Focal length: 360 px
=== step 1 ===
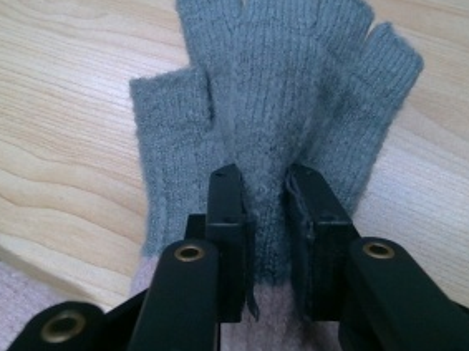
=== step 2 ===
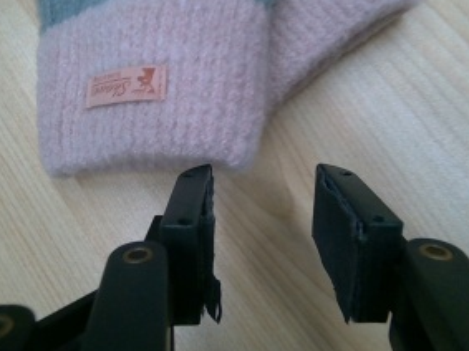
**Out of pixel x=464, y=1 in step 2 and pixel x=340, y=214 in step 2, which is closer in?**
pixel x=340, y=214 in step 2

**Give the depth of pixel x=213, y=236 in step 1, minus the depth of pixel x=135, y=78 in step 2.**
-30mm

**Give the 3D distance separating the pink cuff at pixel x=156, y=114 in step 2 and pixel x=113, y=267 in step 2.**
~53mm

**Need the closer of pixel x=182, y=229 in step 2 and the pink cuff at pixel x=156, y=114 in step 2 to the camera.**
pixel x=182, y=229 in step 2

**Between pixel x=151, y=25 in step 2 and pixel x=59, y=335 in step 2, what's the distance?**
~85mm

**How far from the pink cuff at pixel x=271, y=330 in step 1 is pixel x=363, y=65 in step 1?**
~105mm

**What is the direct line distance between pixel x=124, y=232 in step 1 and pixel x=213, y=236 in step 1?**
~116mm

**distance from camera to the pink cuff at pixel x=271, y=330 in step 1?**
~94mm

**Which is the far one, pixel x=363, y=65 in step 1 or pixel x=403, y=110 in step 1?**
pixel x=403, y=110 in step 1

